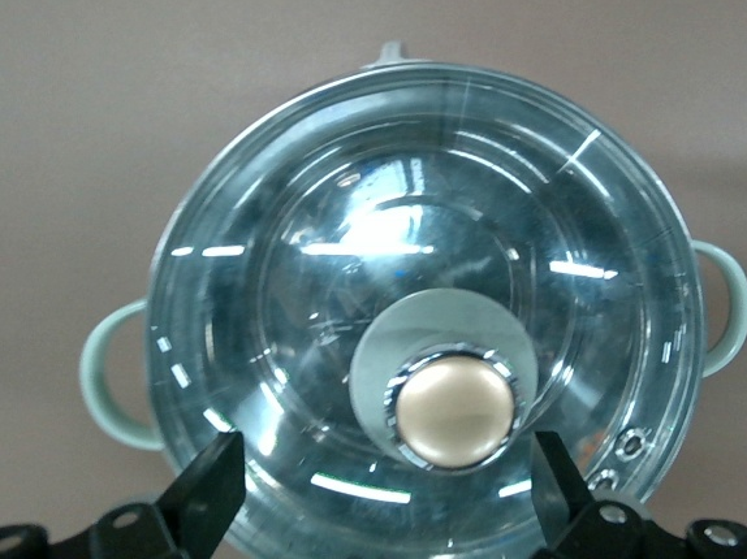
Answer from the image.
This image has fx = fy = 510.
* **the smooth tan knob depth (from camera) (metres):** 0.158
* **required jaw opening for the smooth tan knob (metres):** 0.036
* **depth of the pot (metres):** 0.204
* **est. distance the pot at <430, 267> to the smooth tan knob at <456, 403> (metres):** 0.063
